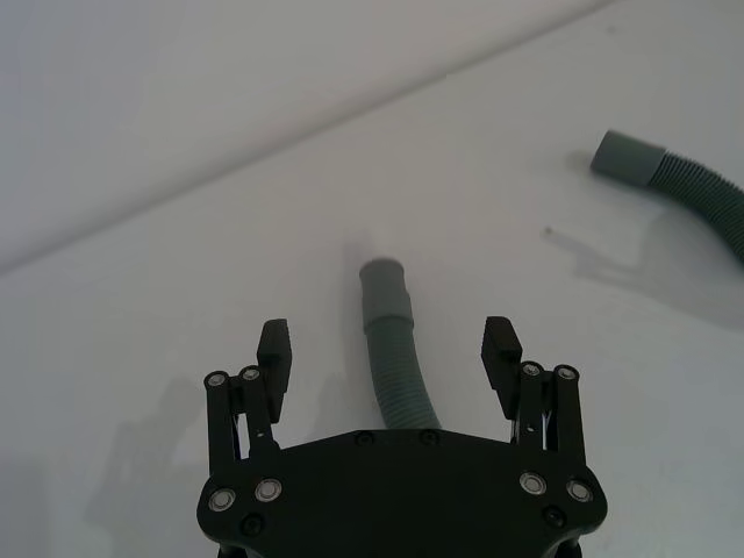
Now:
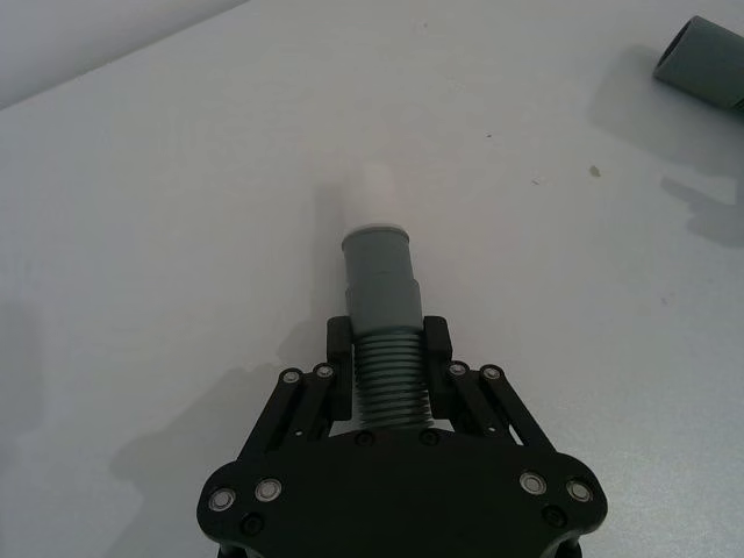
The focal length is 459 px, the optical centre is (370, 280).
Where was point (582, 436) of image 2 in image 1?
hidden
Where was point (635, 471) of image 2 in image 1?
hidden
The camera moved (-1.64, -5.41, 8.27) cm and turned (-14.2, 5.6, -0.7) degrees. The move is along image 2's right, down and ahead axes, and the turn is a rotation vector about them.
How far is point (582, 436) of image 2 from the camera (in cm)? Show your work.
Match in image 1: hidden, so can't triangulate
Estimated depth ≈ 16.5 cm
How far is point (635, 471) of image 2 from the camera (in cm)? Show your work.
Match in image 1: hidden, so can't triangulate
Estimated depth ≈ 16.1 cm
